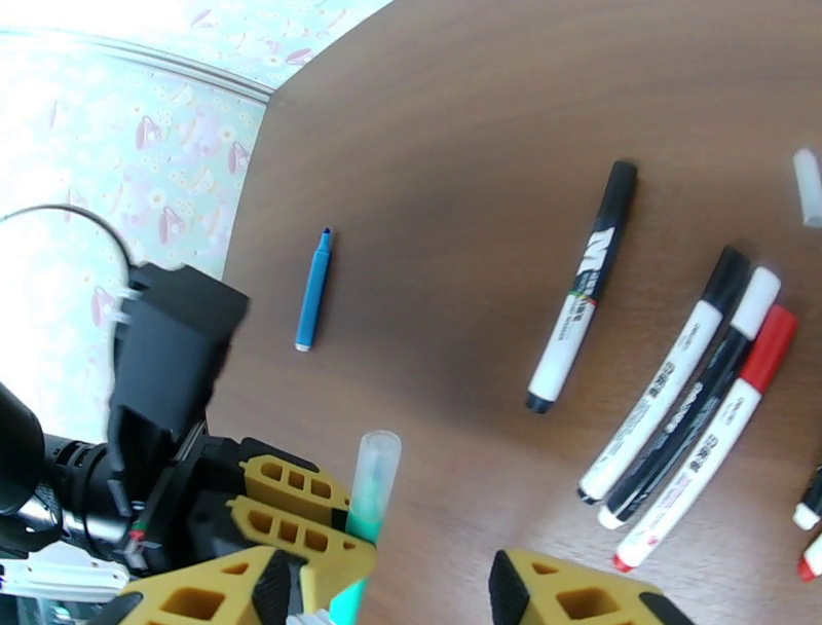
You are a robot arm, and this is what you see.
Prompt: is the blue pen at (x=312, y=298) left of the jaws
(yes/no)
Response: Yes

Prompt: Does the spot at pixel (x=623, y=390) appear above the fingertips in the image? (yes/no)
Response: Yes

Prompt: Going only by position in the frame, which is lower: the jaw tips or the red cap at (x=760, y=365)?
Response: The jaw tips

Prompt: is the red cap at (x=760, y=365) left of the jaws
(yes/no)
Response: No

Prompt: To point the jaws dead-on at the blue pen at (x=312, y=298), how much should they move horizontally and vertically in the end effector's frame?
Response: 8.5 centimeters left, 6.3 centimeters down

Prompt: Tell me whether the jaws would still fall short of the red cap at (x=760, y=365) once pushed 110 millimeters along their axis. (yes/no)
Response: No

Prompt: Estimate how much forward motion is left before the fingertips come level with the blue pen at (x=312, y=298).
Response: 32.8 centimeters

